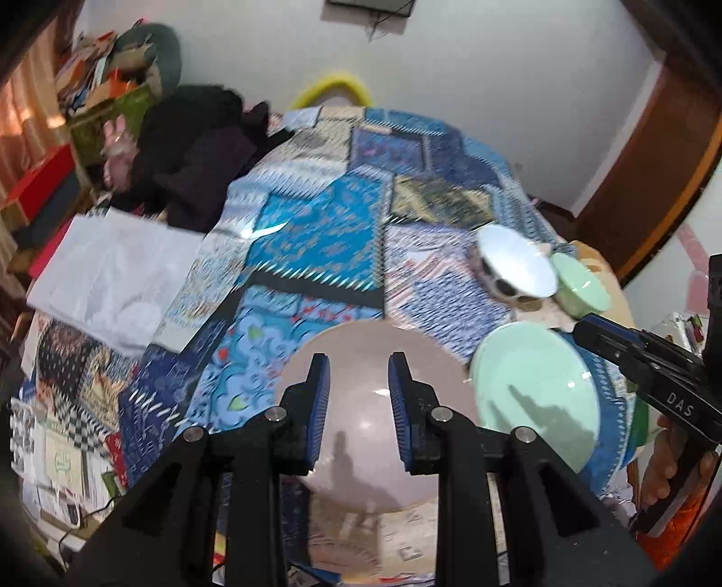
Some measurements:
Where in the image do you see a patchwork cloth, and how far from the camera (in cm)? (x=315, y=252), 35.3 cm
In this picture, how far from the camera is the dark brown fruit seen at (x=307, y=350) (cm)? This photo doesn't show any dark brown fruit.
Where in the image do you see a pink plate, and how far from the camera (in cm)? (x=361, y=433), 20.9 cm
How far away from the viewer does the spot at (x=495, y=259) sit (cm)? The spot at (x=495, y=259) sits about 39.6 cm away.
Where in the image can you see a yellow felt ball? There isn't a yellow felt ball in this view.
